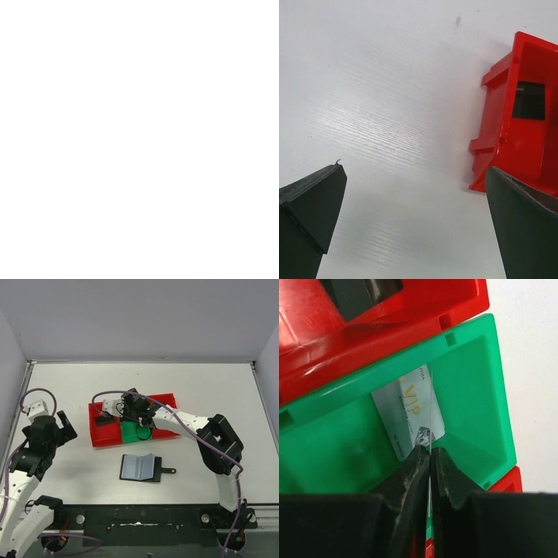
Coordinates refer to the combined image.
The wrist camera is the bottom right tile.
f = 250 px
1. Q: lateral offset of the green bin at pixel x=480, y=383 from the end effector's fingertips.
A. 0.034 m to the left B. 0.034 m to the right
B. 0.034 m to the right
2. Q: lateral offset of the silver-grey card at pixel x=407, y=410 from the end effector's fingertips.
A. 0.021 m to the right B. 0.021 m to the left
B. 0.021 m to the left
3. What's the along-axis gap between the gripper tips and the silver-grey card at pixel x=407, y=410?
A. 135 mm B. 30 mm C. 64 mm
C. 64 mm
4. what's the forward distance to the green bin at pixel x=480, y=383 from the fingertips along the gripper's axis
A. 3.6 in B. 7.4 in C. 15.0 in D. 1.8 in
D. 1.8 in
